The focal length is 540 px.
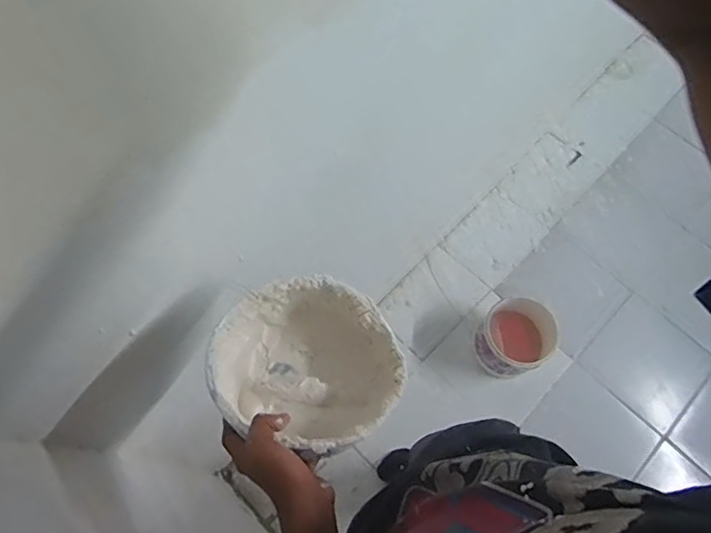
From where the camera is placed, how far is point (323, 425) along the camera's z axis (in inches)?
22.05

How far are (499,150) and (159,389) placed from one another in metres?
1.24

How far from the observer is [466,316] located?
1503 millimetres

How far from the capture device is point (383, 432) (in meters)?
1.36

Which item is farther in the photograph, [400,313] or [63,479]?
[400,313]

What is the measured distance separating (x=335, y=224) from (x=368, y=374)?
93.3cm

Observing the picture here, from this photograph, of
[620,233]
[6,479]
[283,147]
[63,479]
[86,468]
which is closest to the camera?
[6,479]

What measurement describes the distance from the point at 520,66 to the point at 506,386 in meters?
0.90

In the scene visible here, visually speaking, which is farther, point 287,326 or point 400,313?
point 400,313

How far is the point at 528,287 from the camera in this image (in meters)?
1.54

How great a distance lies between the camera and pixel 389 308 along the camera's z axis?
149.3 centimetres

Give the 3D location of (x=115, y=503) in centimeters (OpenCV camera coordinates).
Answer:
(-28.6, 28.4, 64.5)

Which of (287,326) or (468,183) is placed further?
(468,183)

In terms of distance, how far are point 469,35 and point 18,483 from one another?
1.49m

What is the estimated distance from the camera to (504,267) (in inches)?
60.74

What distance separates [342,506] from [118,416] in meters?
0.77

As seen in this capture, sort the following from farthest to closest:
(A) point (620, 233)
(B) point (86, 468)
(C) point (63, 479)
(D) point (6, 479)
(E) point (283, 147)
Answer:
(A) point (620, 233), (E) point (283, 147), (B) point (86, 468), (C) point (63, 479), (D) point (6, 479)

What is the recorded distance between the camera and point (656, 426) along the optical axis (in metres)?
1.47

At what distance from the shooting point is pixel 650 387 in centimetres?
147.3

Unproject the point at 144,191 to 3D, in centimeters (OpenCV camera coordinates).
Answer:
(-18.8, -6.7, 48.0)

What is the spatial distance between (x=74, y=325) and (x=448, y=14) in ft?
4.49

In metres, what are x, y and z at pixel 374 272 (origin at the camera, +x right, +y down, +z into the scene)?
(0.052, 0.017, 1.488)

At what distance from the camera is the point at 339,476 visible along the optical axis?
4.377 ft
